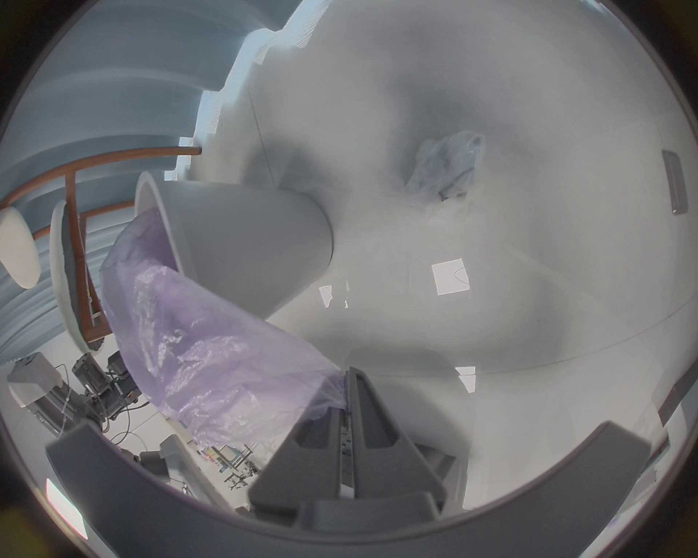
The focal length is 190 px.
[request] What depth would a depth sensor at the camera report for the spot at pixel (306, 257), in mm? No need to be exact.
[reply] 250
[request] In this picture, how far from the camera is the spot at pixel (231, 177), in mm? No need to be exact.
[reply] 382
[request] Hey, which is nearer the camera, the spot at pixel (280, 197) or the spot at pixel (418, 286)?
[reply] spot at pixel (280, 197)
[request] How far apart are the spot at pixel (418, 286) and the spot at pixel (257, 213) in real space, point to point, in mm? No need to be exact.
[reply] 235
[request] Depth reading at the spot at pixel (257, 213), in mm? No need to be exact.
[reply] 180
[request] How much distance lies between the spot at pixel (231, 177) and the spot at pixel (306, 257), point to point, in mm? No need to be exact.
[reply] 343
